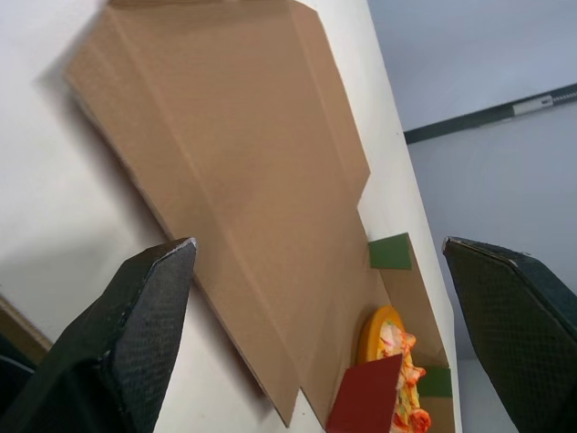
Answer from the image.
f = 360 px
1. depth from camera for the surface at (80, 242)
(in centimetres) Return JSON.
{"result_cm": 11.0}
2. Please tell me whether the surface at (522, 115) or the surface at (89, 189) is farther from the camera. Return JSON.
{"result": "surface at (522, 115)"}
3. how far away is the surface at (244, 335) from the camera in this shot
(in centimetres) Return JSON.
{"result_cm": 15.4}
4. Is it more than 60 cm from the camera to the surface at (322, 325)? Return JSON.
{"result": false}
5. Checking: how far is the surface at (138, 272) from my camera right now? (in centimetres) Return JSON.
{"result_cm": 7.2}
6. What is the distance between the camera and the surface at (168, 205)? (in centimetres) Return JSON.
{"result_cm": 12.8}
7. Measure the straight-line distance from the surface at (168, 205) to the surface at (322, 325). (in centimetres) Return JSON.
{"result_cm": 15.6}
